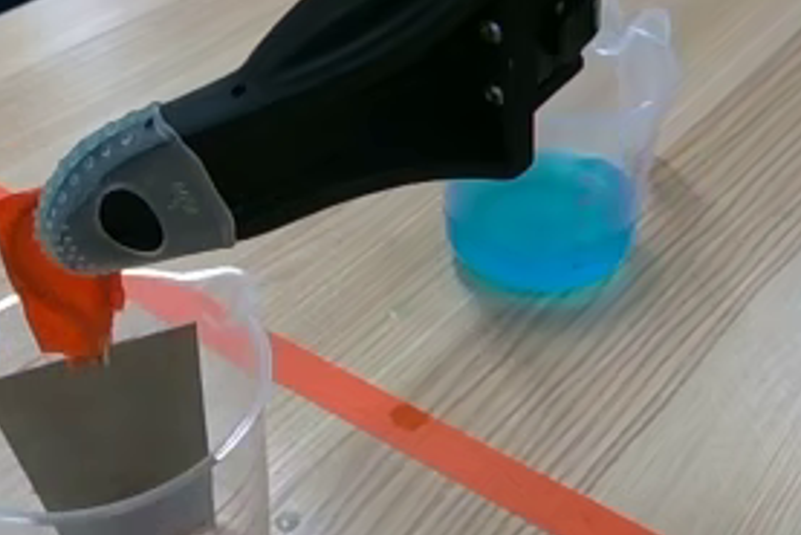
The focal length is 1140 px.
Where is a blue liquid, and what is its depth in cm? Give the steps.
Location: (545, 232)
Opposite edges: (446, 222), (631, 222)
Size in pixels = 631 − 446 = 185 px
Actual size ≈ 7.1 cm
Depth = focal length × actual size ÷ size in pixels = 1140 × 7.1 ÷ 185 = 43.8 cm
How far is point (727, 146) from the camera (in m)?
0.529
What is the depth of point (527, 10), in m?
0.177
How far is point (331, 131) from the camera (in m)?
0.174
